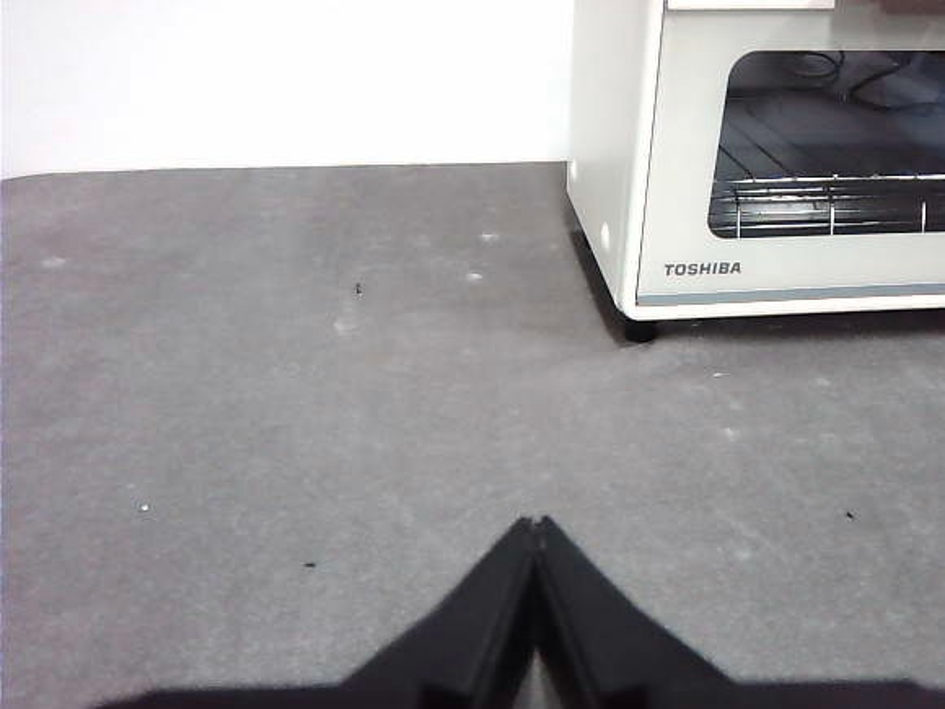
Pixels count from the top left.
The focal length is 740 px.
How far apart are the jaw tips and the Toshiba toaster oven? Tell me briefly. 34 cm.
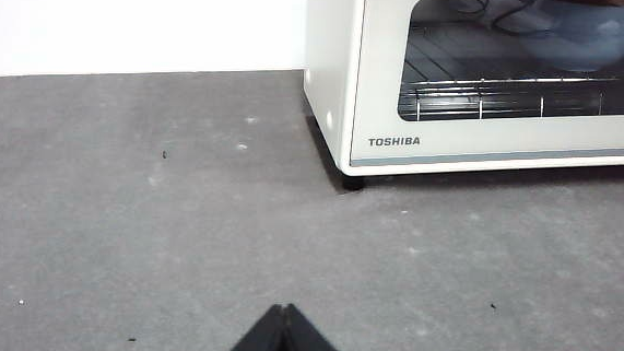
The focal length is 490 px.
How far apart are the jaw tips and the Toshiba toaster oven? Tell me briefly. 32 cm.
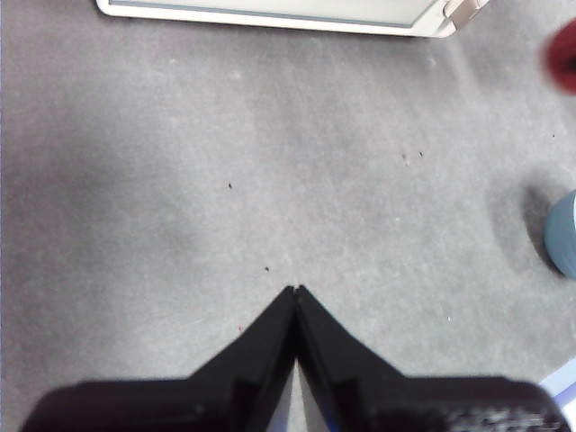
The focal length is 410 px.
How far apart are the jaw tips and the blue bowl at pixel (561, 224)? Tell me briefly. 43 cm.
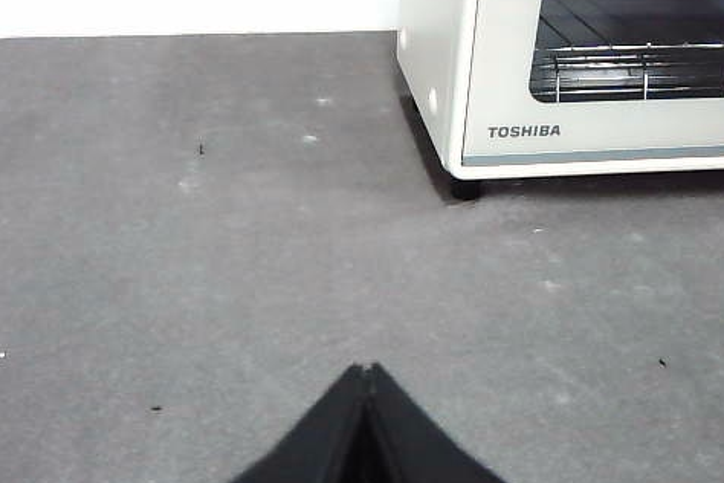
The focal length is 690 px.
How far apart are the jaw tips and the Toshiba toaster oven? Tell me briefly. 35 cm.
